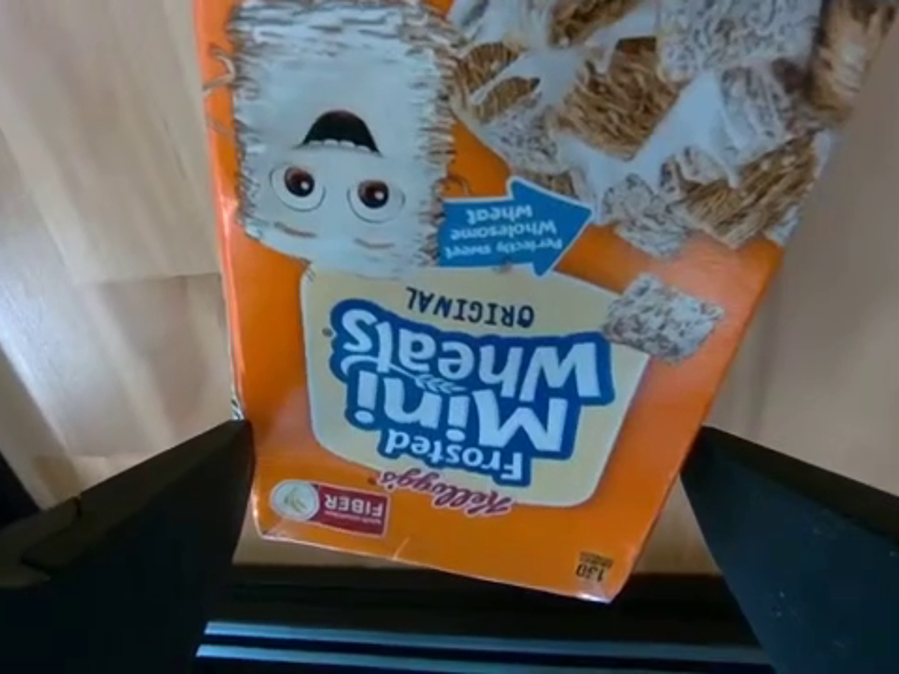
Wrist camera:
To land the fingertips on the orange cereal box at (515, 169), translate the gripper 0.2 cm to the right, 5.0 cm up and 2.3 cm back.
